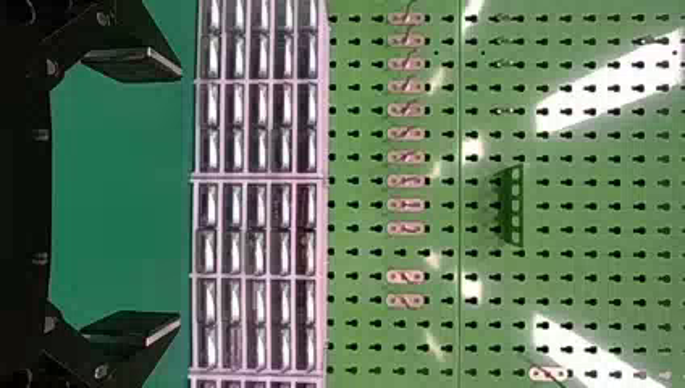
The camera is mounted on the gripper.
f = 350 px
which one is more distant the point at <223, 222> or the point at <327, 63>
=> point at <327, 63>
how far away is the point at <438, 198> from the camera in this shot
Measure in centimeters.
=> 73.1
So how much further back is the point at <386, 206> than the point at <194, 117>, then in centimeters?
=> 13.6
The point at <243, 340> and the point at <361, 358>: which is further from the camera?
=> point at <361, 358>
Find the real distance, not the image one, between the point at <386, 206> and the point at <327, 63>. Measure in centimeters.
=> 31.6
